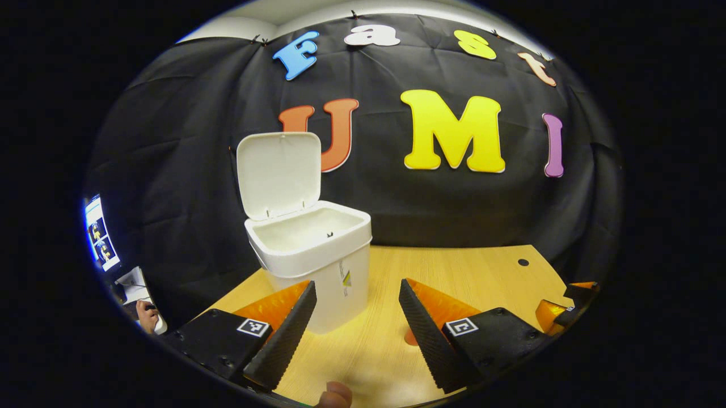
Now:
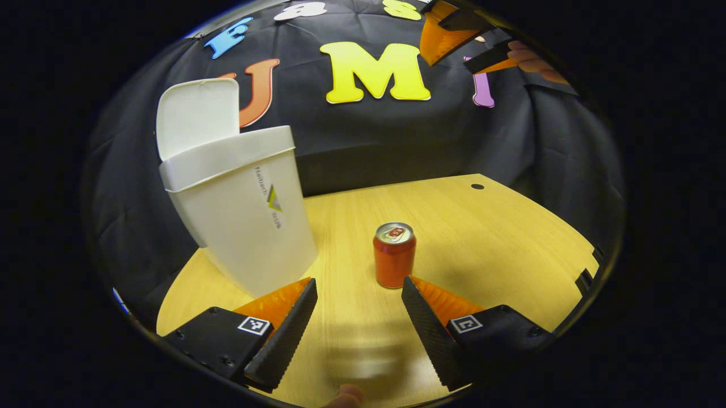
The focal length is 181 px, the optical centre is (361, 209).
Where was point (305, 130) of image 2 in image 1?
[380, 190]
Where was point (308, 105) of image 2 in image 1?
[386, 164]
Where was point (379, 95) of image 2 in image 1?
[455, 164]
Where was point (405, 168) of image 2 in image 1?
[465, 235]
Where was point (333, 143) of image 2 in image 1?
[405, 205]
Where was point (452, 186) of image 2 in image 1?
[501, 260]
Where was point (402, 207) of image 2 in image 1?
[448, 275]
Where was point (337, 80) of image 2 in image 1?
[416, 142]
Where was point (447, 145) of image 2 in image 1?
[508, 218]
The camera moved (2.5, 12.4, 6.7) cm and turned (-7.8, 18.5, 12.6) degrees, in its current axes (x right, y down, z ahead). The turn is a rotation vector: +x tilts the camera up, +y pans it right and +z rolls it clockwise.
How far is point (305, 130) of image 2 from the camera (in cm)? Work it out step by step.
Match in image 1: (380, 190)
Lens distortion: too large to triangulate
Depth by eye ≈ 46.8 cm
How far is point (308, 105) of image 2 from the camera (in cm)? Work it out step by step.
Match in image 1: (386, 164)
Lens distortion: too large to triangulate
Depth by eye ≈ 43.1 cm
